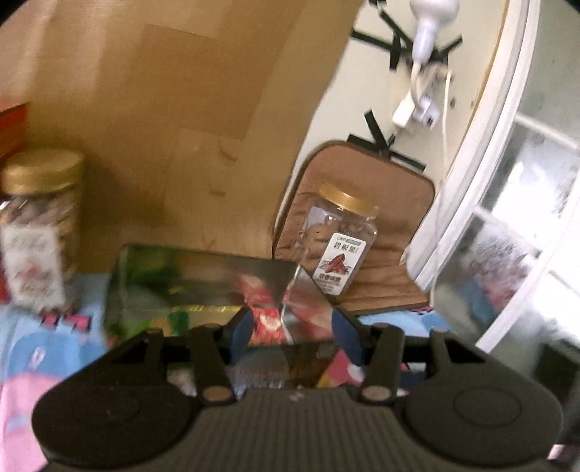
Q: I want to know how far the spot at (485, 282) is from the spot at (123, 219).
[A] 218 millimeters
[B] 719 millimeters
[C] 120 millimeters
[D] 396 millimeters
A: [B] 719 millimeters
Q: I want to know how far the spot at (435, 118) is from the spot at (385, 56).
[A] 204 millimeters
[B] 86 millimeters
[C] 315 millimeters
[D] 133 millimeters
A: [D] 133 millimeters
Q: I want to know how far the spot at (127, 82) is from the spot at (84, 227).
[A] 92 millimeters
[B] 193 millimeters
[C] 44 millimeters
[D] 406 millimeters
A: [B] 193 millimeters
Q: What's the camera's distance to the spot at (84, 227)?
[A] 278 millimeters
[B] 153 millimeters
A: [A] 278 millimeters
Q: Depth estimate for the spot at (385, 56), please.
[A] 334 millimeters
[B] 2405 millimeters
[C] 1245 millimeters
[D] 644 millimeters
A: [A] 334 millimeters
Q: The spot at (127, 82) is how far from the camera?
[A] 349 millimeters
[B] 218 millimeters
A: [B] 218 millimeters
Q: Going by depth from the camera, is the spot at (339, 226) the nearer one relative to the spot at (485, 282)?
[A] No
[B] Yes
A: [B] Yes
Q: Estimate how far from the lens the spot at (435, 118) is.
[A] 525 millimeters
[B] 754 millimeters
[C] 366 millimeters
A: [C] 366 millimeters
